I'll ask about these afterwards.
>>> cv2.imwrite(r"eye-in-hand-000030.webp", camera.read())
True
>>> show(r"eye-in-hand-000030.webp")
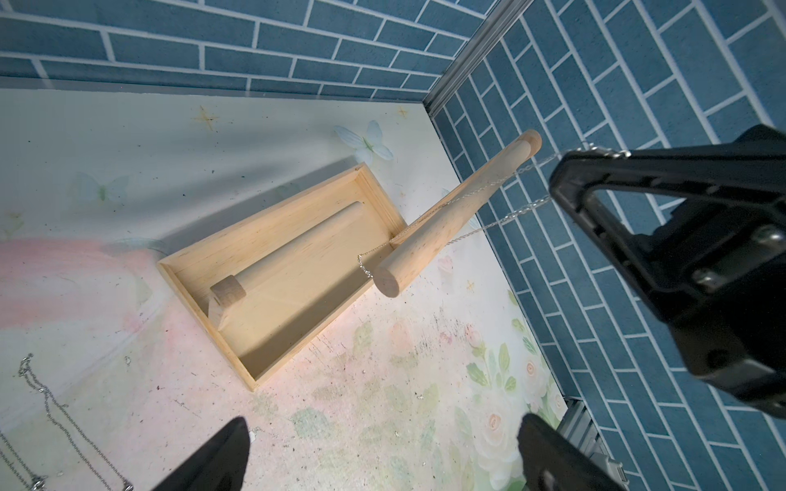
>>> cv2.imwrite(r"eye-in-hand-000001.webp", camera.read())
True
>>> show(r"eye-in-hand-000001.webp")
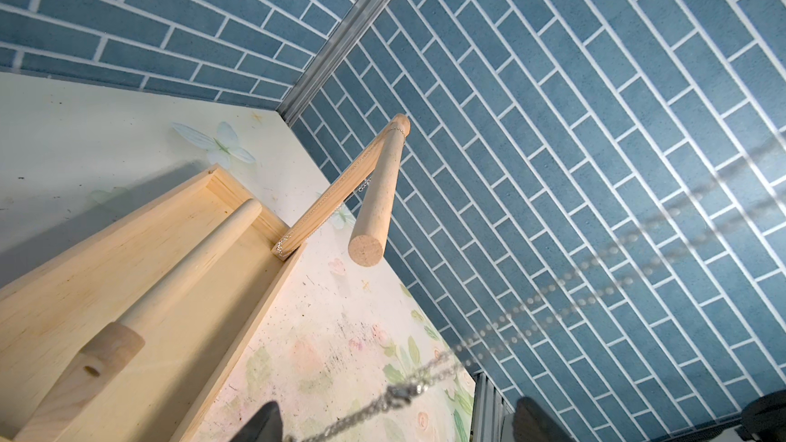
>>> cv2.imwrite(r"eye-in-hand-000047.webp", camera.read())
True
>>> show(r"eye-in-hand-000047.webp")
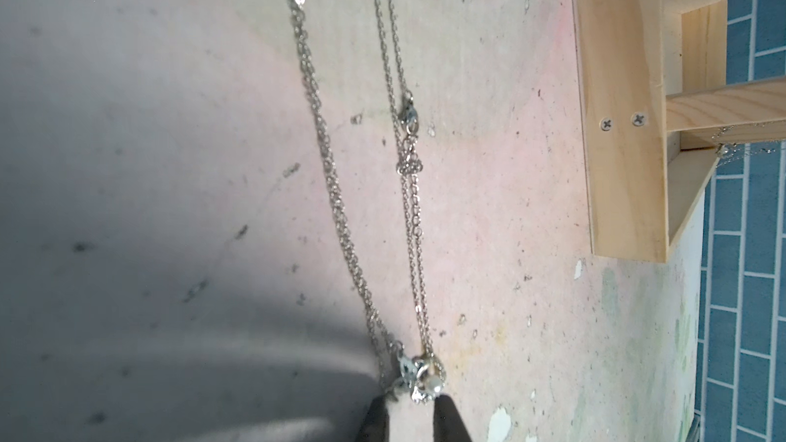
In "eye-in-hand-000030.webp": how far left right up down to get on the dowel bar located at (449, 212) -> Right by 4.2 centimetres, up by 3.5 centimetres.
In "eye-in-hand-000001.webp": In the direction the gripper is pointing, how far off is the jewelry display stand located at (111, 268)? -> 17.0 centimetres.
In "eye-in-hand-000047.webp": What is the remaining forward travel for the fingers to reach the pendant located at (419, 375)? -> 1.2 centimetres.
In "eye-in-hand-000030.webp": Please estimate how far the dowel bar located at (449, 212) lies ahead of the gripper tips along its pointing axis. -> 10.7 centimetres.
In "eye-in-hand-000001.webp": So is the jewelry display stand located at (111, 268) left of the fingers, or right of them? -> Left.
